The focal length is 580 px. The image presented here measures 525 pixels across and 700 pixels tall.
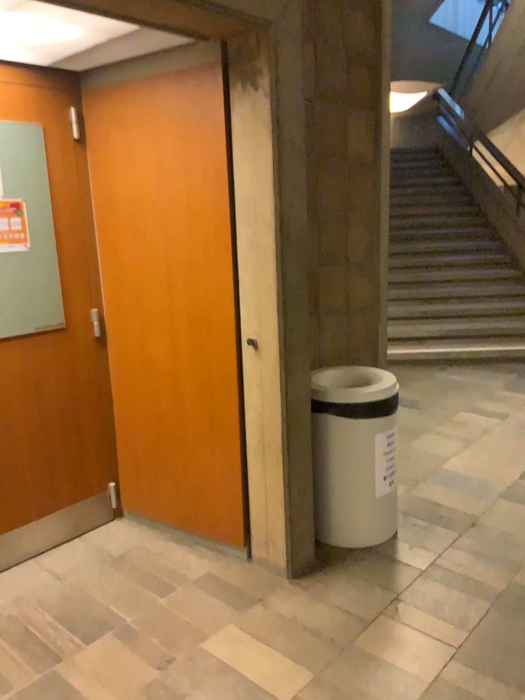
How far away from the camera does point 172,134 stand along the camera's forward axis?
2.34 meters

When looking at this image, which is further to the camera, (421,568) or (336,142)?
(336,142)

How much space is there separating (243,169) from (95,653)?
1825 mm

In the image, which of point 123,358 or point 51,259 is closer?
point 51,259

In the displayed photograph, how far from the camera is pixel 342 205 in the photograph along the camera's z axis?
2971mm

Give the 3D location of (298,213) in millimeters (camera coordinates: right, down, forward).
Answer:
(138, -486, 2205)

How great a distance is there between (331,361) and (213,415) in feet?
2.88

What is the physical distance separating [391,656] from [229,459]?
3.13ft

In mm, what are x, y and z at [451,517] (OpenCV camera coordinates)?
(926, 851, 2852)

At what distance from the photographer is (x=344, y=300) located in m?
3.11

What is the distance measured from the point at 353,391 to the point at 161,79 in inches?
59.0

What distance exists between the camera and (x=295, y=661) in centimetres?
197

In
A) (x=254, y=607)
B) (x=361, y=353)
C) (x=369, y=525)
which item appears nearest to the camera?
(x=254, y=607)

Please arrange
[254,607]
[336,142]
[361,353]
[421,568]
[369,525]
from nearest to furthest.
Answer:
1. [254,607]
2. [421,568]
3. [369,525]
4. [336,142]
5. [361,353]

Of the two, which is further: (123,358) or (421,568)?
(123,358)

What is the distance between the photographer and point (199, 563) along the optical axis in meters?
2.54

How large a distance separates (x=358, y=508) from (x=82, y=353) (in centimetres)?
145

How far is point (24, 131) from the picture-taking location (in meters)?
2.38

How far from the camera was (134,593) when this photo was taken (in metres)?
2.36

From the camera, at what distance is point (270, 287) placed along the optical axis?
219 cm

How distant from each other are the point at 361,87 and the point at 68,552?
2.65 meters

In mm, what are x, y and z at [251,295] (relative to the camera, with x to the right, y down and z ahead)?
(-38, -183, 2273)

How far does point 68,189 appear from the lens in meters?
2.56
